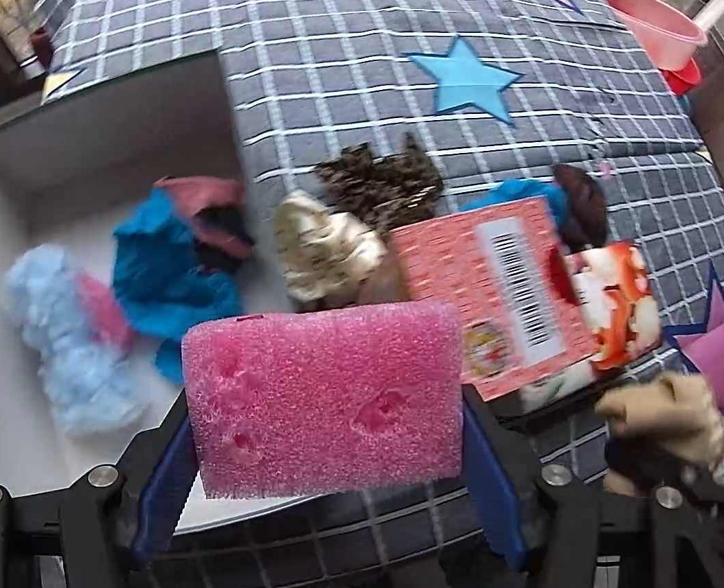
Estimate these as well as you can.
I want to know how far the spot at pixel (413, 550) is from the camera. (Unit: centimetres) 26.0 cm
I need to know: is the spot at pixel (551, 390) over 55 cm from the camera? no
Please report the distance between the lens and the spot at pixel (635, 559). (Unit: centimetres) 6.0 cm
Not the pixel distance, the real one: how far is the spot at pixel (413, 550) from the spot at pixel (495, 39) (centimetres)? 51.2 cm
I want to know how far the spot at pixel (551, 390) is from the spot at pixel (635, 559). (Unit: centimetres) 20.1 cm
